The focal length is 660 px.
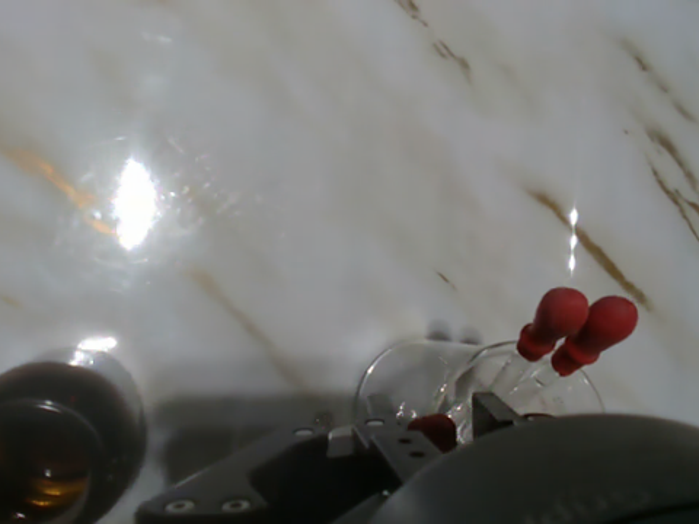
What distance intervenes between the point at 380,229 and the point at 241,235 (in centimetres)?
6.6

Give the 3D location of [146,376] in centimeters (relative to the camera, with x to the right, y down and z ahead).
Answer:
(-8.7, 4.9, 27.8)

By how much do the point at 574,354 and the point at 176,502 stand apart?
0.133 m

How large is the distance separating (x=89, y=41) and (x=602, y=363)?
0.946 ft

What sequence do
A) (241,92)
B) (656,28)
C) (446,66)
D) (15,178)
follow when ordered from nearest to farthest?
(15,178) → (241,92) → (446,66) → (656,28)

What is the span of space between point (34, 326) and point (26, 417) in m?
0.101

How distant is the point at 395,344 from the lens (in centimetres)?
31.2

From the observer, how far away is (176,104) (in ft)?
0.942

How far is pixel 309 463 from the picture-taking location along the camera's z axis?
12.6 centimetres

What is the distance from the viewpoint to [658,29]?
0.364 meters

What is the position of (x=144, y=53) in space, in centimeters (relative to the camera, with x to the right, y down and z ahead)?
(-8.9, -9.1, 28.4)

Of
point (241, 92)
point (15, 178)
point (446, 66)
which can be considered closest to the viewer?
point (15, 178)

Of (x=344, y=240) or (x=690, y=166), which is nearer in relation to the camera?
(x=344, y=240)

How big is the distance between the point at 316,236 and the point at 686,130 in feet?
0.708

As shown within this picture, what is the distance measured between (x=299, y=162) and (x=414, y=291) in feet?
0.269

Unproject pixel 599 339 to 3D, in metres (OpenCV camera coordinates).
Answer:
(0.070, 0.022, 0.188)

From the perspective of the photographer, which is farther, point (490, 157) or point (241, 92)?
point (490, 157)

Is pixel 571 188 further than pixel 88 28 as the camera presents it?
Yes

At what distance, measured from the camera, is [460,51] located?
32.9 centimetres

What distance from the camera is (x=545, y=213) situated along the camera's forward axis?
13.34 inches

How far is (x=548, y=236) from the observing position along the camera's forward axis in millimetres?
339

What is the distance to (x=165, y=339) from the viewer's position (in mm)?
281

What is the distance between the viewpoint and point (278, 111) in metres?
0.301
